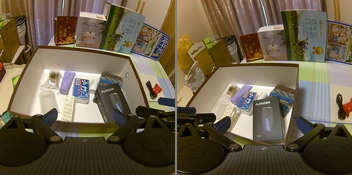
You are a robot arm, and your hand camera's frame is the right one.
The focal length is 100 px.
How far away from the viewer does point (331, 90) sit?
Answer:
0.335 meters
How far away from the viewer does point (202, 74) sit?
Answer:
0.926 meters
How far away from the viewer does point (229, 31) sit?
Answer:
1.387 meters
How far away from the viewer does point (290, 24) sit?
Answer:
0.372 meters
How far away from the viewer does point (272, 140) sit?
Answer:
0.220 meters
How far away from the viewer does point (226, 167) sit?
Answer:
0.035 meters
